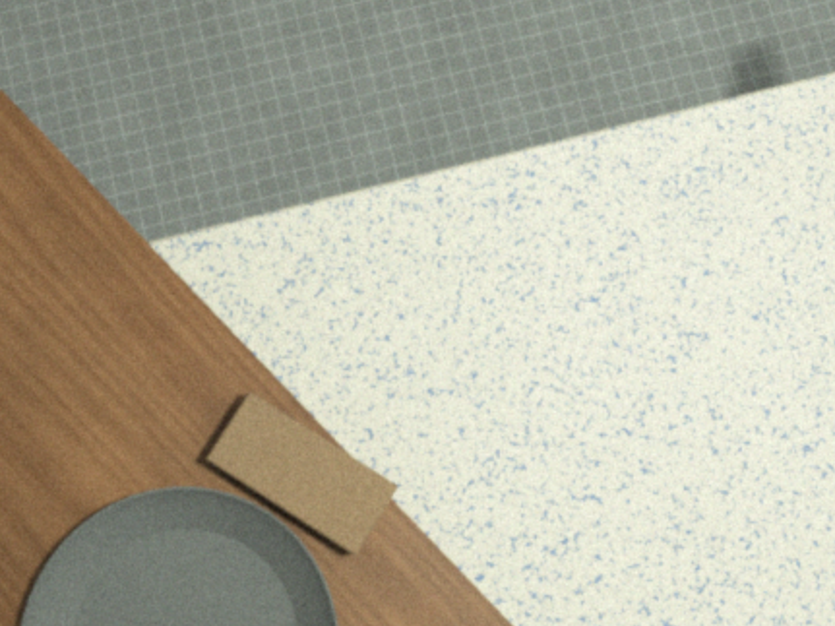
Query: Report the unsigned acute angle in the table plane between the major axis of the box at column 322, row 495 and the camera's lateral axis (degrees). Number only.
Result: 32
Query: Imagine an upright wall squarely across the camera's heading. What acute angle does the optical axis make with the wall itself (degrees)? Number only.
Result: 8
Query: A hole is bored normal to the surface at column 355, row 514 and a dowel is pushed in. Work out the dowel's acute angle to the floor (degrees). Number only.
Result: 90
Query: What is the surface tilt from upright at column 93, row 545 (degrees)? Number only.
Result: 53
